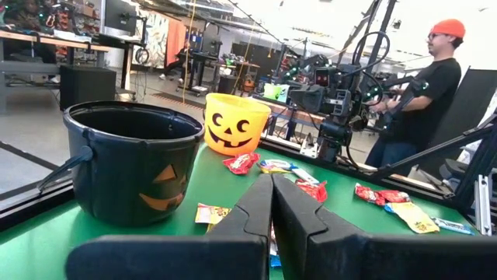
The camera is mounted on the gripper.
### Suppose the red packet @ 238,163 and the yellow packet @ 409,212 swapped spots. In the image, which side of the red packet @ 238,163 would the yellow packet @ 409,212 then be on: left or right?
Left

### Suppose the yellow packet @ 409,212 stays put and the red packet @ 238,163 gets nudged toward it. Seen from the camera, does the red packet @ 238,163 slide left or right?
Right

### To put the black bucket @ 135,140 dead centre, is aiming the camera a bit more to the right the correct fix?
No

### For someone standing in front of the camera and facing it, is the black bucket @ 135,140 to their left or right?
Right

